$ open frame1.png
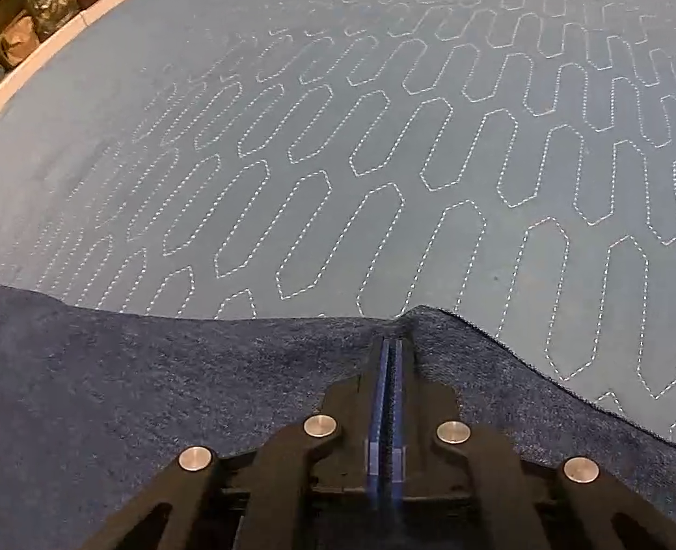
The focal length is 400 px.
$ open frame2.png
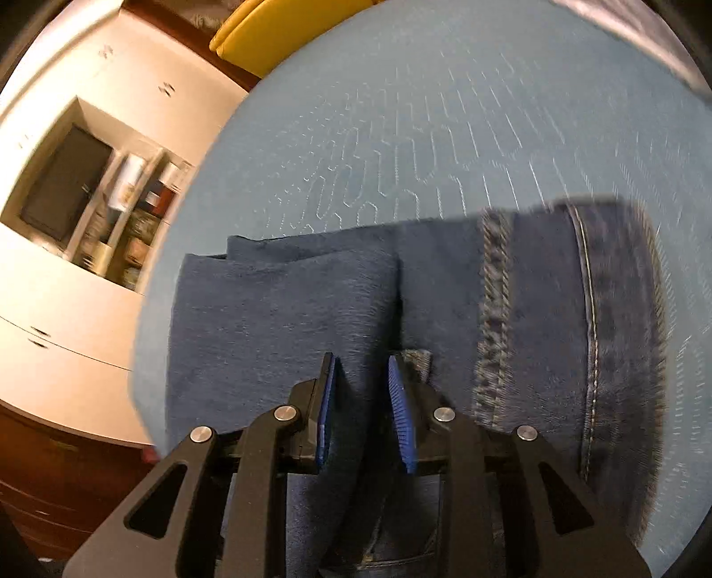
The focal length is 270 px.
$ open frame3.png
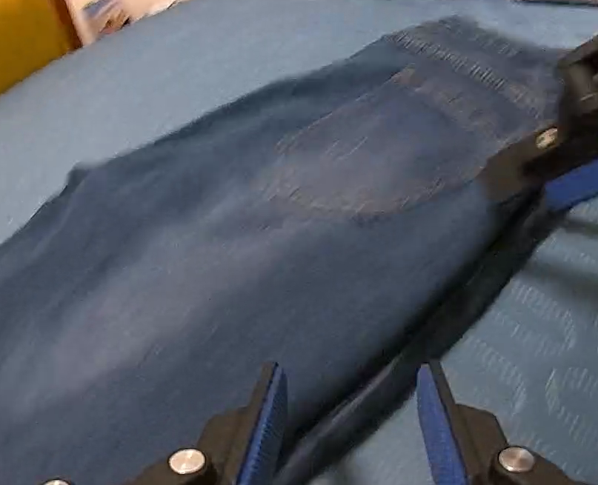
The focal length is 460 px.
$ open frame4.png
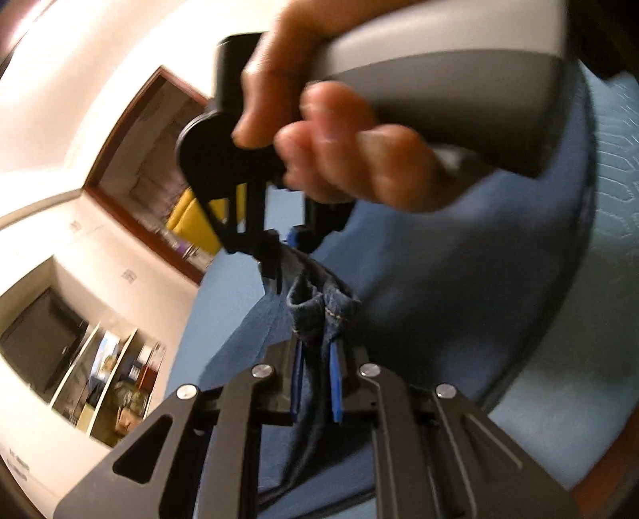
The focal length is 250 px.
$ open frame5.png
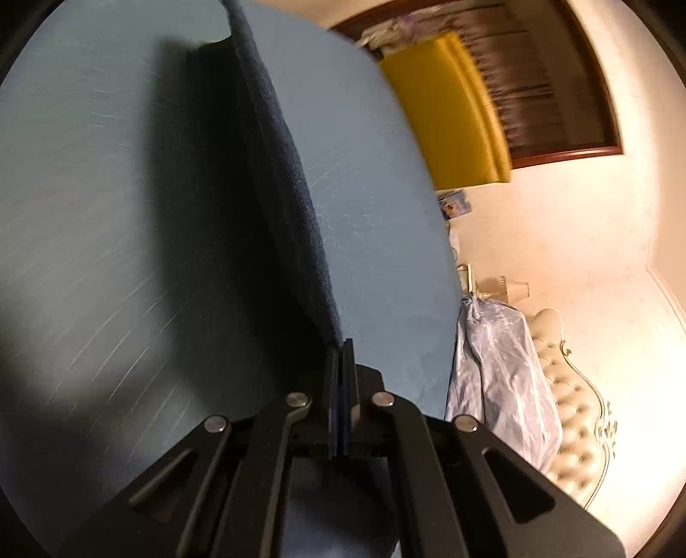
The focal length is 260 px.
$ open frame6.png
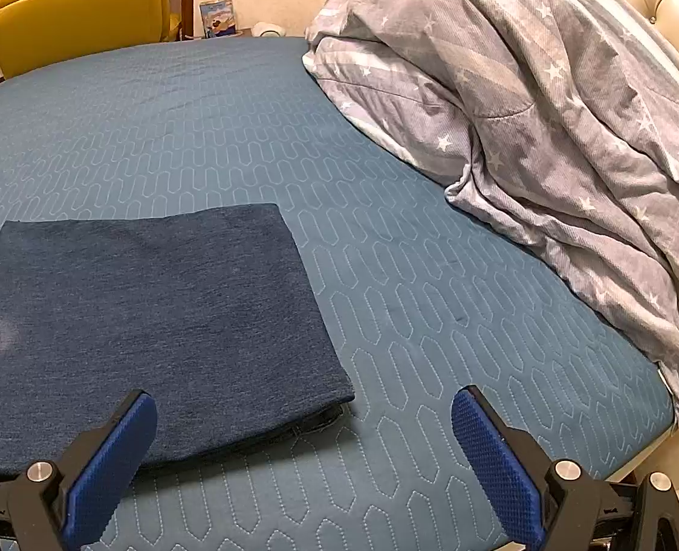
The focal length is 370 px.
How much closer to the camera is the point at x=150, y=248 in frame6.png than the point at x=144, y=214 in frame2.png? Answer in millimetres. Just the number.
1086
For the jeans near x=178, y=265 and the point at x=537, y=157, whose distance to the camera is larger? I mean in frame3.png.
jeans near x=178, y=265
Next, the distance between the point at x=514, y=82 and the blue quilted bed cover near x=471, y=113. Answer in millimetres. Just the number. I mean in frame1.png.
44
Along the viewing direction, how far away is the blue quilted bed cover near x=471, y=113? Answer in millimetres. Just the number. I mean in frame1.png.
196
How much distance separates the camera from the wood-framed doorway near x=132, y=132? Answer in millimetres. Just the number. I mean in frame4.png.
2094
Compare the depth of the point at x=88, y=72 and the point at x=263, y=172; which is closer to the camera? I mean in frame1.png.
point at x=263, y=172
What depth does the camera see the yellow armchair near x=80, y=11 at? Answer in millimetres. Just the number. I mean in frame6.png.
984
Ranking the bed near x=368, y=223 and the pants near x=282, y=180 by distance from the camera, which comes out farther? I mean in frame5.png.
bed
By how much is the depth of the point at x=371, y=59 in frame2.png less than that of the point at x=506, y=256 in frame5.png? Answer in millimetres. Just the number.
1657
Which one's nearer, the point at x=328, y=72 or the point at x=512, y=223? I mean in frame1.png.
point at x=512, y=223
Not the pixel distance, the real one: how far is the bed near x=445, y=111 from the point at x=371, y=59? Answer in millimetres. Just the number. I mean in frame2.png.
323
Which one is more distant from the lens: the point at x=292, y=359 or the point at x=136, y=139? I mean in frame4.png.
point at x=136, y=139
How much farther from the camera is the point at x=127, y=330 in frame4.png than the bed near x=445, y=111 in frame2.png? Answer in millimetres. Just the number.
1300
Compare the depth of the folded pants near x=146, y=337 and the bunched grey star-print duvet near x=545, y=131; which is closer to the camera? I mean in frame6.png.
folded pants
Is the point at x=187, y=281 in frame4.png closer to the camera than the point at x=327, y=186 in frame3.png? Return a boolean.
False
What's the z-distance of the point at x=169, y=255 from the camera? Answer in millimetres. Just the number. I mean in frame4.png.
2425
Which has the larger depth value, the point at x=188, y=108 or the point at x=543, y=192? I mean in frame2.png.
point at x=188, y=108
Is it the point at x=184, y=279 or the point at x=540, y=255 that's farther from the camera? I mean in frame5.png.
point at x=540, y=255
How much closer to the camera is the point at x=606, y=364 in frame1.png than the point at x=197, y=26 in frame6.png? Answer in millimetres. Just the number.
1637
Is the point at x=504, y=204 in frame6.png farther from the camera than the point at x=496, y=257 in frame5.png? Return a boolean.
False
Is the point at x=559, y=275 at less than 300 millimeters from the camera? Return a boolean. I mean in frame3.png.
True
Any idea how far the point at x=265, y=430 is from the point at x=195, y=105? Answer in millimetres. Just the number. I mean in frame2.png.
2638
